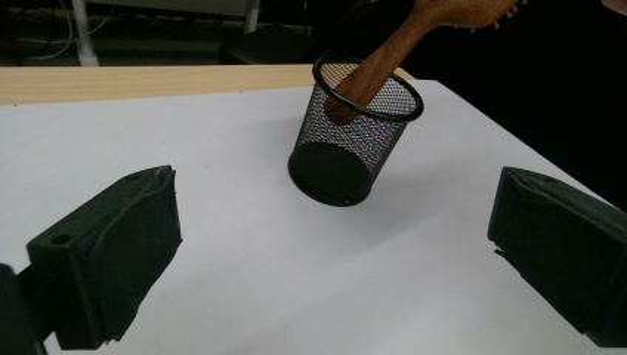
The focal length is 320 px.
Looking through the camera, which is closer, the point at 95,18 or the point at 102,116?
the point at 102,116

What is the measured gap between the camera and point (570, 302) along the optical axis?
6.7 cm

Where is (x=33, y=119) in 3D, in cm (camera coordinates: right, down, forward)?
(-22.5, -4.7, 25.5)

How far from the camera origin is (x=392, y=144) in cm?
25.1

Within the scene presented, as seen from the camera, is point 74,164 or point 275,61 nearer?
point 74,164

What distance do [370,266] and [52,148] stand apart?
25.7 centimetres

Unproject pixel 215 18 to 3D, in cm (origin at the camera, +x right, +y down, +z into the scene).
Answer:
(-63.6, -102.9, 206.1)

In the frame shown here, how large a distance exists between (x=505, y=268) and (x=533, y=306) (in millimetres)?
36

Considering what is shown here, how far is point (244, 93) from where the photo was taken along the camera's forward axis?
0.374 m

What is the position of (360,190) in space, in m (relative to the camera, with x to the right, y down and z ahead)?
(0.040, 0.011, 0.280)

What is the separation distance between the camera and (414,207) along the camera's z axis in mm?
313

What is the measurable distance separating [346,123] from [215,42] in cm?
194.8

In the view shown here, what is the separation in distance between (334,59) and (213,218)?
15.8 cm

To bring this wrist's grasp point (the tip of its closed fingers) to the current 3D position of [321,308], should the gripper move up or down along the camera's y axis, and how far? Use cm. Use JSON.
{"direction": "down", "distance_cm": 8.4}

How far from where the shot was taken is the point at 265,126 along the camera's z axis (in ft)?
1.112

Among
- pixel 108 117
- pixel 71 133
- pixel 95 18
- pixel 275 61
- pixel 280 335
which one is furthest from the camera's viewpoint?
pixel 95 18

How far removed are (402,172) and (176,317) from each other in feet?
0.843

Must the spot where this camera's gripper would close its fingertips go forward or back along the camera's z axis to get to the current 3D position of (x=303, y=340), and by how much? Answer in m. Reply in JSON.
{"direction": "forward", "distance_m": 0.082}

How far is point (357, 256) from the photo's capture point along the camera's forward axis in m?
0.250

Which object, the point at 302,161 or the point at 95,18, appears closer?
the point at 302,161

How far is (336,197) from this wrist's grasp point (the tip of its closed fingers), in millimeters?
170

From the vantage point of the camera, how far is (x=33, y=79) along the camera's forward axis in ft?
1.039

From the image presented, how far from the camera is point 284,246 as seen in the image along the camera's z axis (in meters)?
0.238

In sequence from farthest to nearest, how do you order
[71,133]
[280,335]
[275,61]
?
1. [275,61]
2. [71,133]
3. [280,335]

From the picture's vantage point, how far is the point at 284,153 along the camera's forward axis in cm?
31.6

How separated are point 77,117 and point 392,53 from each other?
26.5cm

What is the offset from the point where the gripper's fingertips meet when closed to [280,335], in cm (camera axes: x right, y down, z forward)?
(-3.0, 9.2, 8.0)
